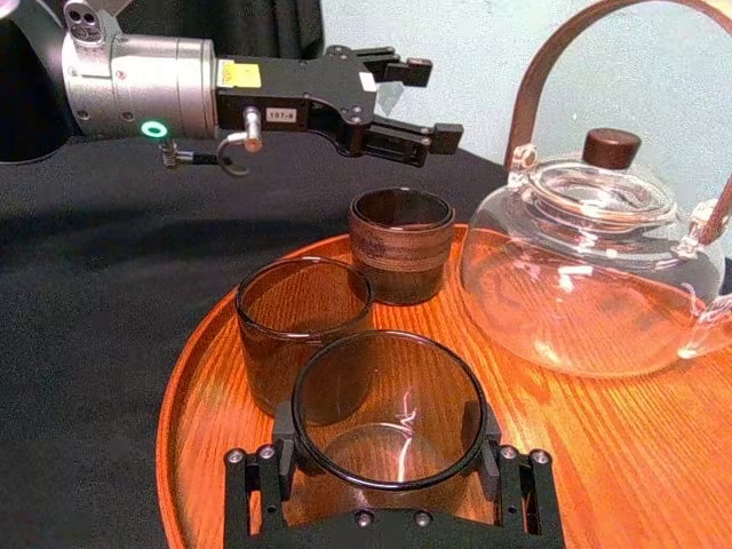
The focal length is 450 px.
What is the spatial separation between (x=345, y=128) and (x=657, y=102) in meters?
0.323

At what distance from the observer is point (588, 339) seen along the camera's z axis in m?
0.240

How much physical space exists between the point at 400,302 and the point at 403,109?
1.720ft

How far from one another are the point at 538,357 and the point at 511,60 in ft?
1.389

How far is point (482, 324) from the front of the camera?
0.278m

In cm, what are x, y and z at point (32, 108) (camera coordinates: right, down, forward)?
(-18.4, -9.5, 24.4)

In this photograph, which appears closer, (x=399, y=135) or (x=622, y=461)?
(x=622, y=461)

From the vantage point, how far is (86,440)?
0.720 feet

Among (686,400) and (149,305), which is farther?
(149,305)

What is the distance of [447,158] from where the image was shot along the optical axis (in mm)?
608

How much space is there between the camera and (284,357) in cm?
20.2

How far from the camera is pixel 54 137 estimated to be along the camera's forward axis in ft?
0.857

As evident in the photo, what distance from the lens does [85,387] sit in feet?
0.815

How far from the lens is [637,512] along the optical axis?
0.189 m

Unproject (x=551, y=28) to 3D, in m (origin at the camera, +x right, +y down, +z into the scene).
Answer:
(0.198, -0.274, 0.482)

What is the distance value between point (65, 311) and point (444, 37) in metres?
0.570

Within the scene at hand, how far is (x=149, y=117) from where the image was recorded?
256mm

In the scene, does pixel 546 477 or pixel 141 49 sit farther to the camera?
pixel 141 49

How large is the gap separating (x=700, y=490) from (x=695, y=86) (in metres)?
0.350

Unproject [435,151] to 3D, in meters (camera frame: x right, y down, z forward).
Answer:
(0.043, -0.084, 0.292)

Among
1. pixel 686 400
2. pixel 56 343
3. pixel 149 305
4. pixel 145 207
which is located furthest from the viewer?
pixel 145 207

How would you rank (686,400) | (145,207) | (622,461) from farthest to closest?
(145,207) → (686,400) → (622,461)

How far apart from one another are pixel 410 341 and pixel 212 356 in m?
0.133
